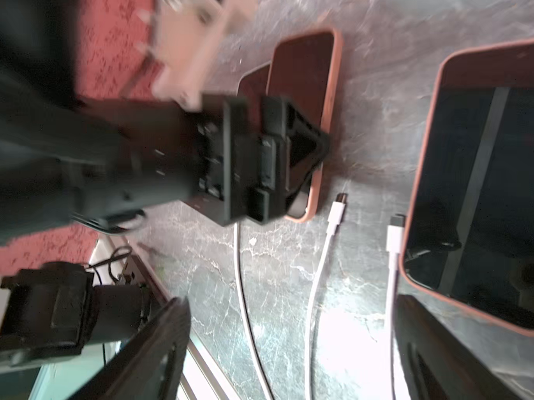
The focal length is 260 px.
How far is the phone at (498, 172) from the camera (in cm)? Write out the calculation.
Physical size: about 14.9 cm
Edges: (479, 315), (517, 42)
Size in pixels = sqrt((517 - 479)^2 + (315 - 42)^2) = 276 px
Distance from the camera = focal length * physical size / size in pixels = 260 * 14.9 / 276 = 14.0 cm
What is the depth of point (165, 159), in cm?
13.1
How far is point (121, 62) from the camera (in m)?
0.555
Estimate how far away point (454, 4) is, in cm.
20.2
